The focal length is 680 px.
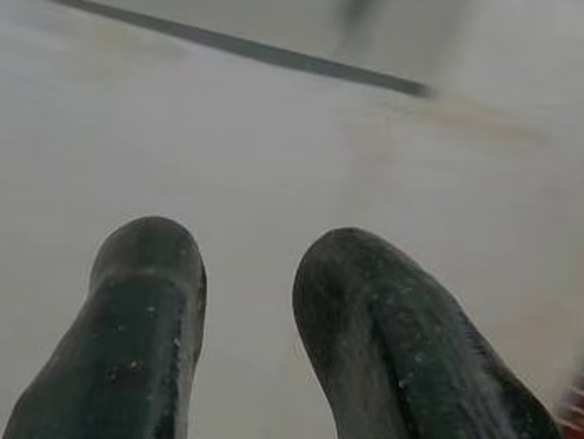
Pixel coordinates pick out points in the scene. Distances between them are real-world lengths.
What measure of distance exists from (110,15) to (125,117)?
0.218 ft

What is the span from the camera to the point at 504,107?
0.499 m

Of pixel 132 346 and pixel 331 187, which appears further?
pixel 331 187

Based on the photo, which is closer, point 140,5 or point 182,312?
point 182,312

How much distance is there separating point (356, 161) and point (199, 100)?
4.80 inches

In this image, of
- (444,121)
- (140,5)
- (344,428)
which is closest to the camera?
(344,428)

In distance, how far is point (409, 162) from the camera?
1.646 ft

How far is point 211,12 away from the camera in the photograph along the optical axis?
0.412m

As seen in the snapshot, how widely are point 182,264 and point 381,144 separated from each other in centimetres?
41.4

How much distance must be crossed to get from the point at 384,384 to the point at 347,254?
2.4 centimetres

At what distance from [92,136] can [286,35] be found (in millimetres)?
141

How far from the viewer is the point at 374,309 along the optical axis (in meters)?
0.077

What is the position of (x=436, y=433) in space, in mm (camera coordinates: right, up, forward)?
(12, -19, 62)

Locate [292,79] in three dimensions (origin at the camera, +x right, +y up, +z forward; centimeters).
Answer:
(0.0, 9.2, 44.7)

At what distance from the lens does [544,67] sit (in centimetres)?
49.1

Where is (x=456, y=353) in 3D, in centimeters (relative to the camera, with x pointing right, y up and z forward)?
(1.6, -1.3, 7.0)

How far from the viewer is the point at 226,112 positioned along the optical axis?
44.7 centimetres

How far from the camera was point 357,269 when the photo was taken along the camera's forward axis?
85mm

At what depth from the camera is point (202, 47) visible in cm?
42.1

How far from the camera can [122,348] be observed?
6.5cm

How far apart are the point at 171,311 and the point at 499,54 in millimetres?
449

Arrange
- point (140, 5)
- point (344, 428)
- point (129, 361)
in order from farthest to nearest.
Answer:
point (140, 5)
point (344, 428)
point (129, 361)

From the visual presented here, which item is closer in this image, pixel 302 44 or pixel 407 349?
pixel 407 349
